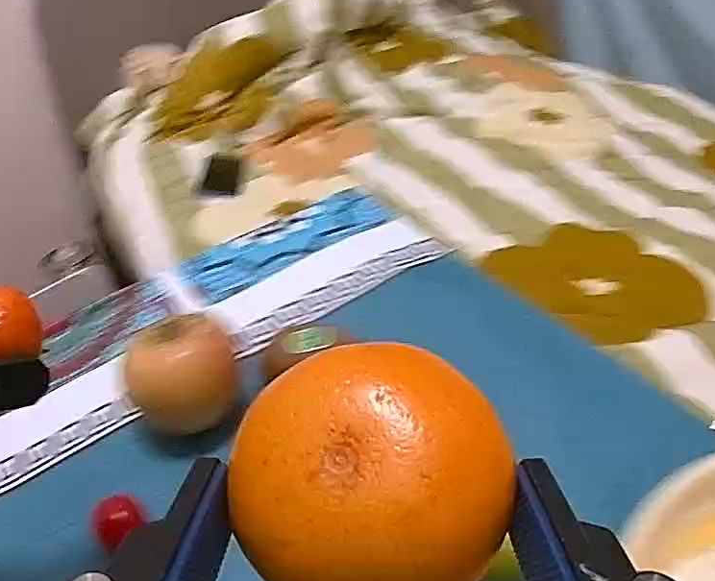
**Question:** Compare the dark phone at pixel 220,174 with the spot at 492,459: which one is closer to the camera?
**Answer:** The spot at 492,459.

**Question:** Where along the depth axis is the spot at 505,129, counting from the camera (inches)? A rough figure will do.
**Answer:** Around 40 inches.

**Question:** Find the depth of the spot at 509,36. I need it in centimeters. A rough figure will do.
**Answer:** Somewhere near 155 centimeters.

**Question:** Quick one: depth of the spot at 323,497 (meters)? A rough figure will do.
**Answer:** 0.10 meters, roughly.

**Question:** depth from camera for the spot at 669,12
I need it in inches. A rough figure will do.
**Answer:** Depth: 50 inches.

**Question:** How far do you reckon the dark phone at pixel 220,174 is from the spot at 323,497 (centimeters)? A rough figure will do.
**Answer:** Straight line: 96 centimeters.

